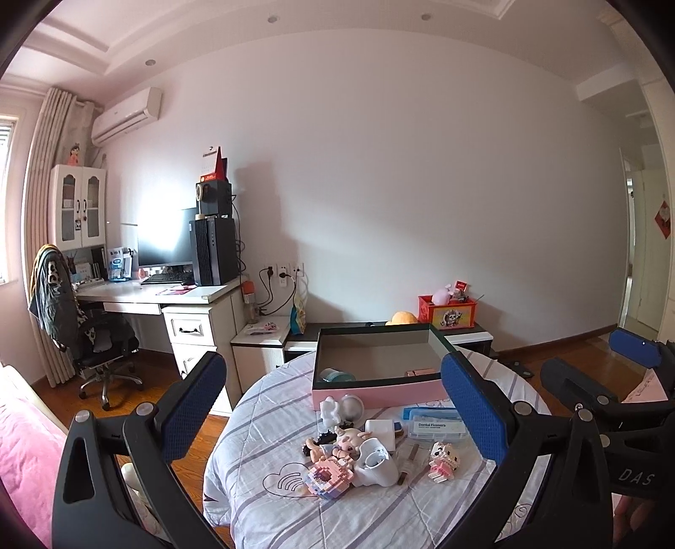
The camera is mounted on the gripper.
### The spot at pixel (428, 79) — depth? Roughly is fine.
1.3 metres

### Please tell me the depth of the spot at pixel (235, 196) as seen from the camera. Roughly is fine.
1.5 metres

### What is the direct line distance between the spot at pixel (337, 499) and the spot at pixel (406, 166)? Roughly is fine.
1.6 metres

### Measure how far the spot at pixel (235, 196) and the spot at pixel (428, 79) are from each other. Roughly is fine.
1.6 metres

